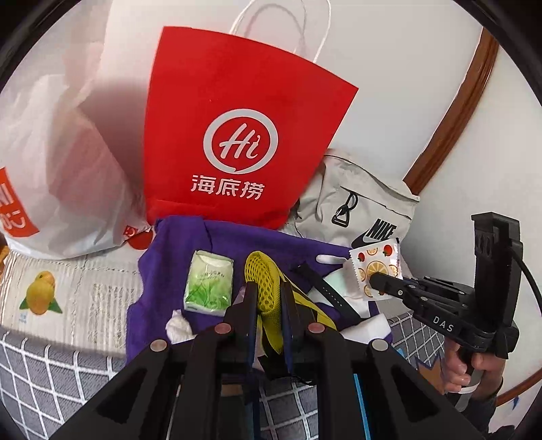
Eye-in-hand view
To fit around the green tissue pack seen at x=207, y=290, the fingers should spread 5.4 centimetres.
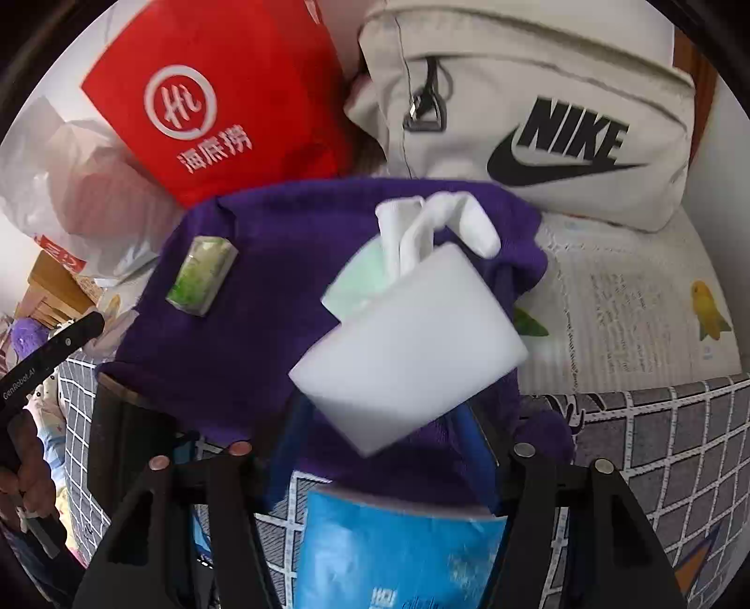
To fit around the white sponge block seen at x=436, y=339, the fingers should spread 4.8 centimetres.
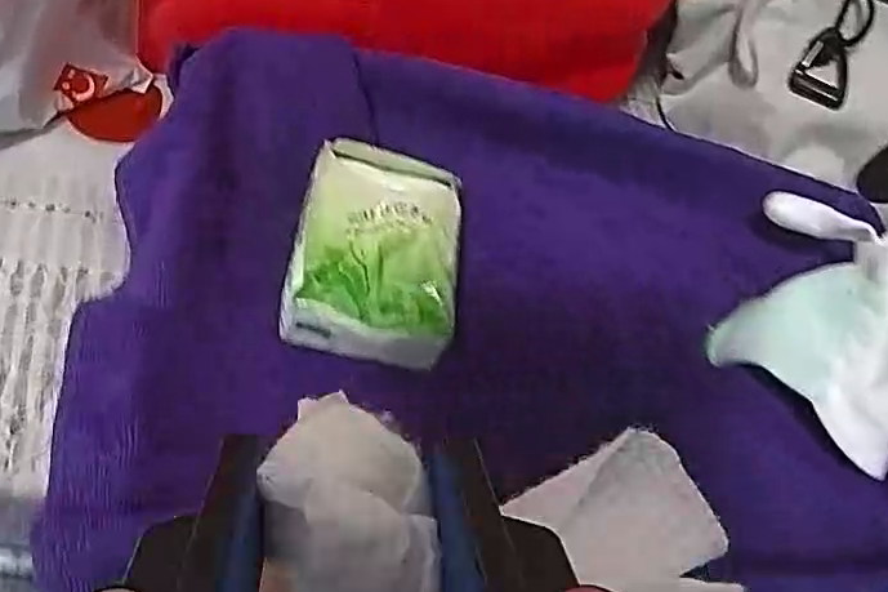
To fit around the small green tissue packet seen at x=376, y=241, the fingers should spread 5.4 centimetres.
